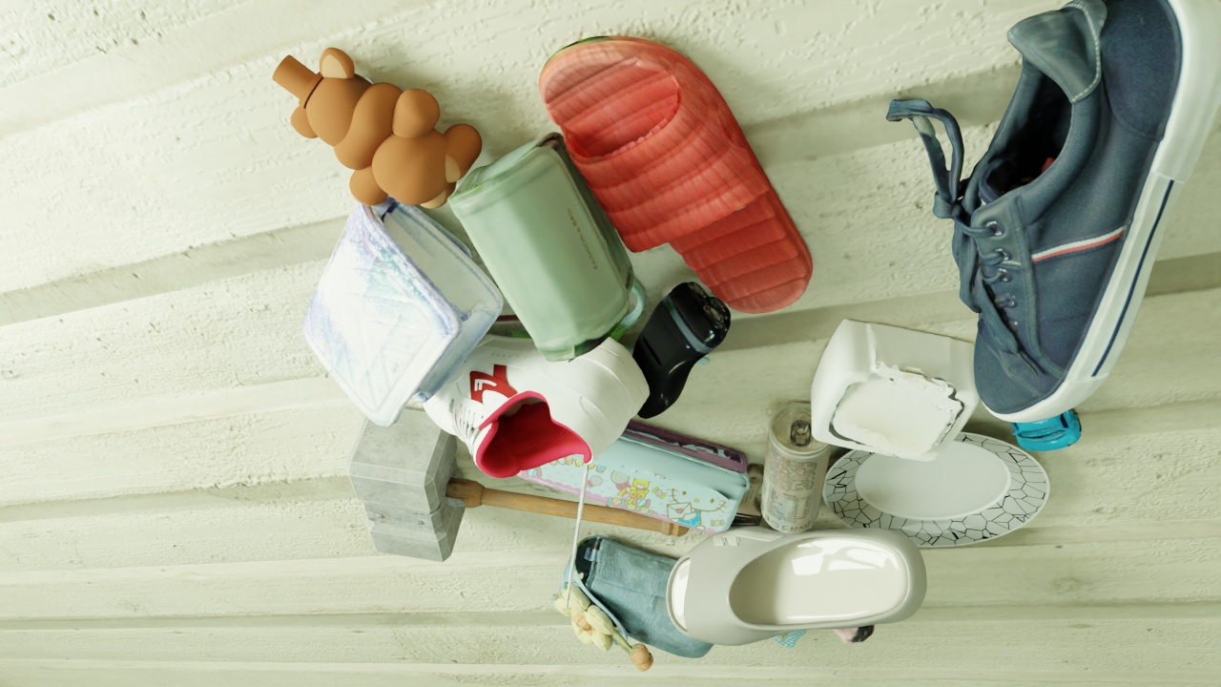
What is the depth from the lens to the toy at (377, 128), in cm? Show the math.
Edge pixels: (279, 63), (453, 191)
True size parallel to the image plane: about 13.9 cm
Size in pixels = sqrt((453 - 279)^2 + (191 - 63)^2) = 216 px
Focal length: about 880 px
Distance = focal length * true size / size in pixels = 880 * 13.9 / 216 = 56.6 cm
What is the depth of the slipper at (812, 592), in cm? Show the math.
Edge pixels: (667, 585), (925, 585)
True size parallel to the image plane: about 24.1 cm
Size in pixels = 925 - 667 = 258 px
Distance = focal length * true size / size in pixels = 880 * 24.1 / 258 = 82.2 cm
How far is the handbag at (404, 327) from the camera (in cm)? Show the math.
Edge pixels: (454, 235), (335, 381)
True size parallel to the image plane: about 14.5 cm
Size in pixels = sqrt((454 - 335)^2 + (381 - 235)^2) = 188 px
Distance = focal length * true size / size in pixels = 880 * 14.5 / 188 = 67.9 cm
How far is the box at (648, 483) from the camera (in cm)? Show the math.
Edge pixels: (519, 472), (730, 525)
True size parallel to the image plane: about 20.0 cm
Size in pixels = sqrt((730 - 519)^2 + (525 - 472)^2) = 218 px
Distance = focal length * true size / size in pixels = 880 * 20.0 / 218 = 80.7 cm
